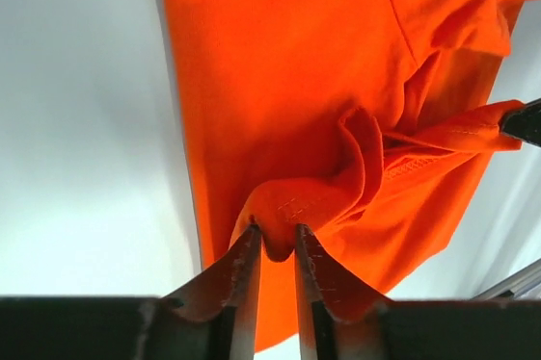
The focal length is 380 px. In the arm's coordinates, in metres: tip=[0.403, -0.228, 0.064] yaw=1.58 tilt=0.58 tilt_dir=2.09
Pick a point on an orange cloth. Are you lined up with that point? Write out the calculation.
Orange cloth: pixel (337, 74)
Where the gripper would land: (226, 174)
Offset right in the picture ≈ 0.062 m
Offset up in the picture ≈ 0.040 m
Picture right, in the arm's axes = (cos(yaw), sin(yaw)) = (cos(1.58), sin(1.58)) = (-0.009, 1.000)
Picture up, in the arm's axes = (-sin(yaw), cos(yaw)) = (-1.000, -0.009)
Move = offset right * picture right + offset up * picture up = 0.062 * (-0.009, 1.000) + 0.040 * (-1.000, -0.009) = (-0.041, 0.062) m
Goal = tip + move = (0.403, -0.228) + (-0.041, 0.062) = (0.362, -0.166) m
Length of the move = sqrt((-0.041)^2 + 0.062^2) = 0.074 m
Lined up (within 0.02 m)? 0.074 >= 0.02, so no
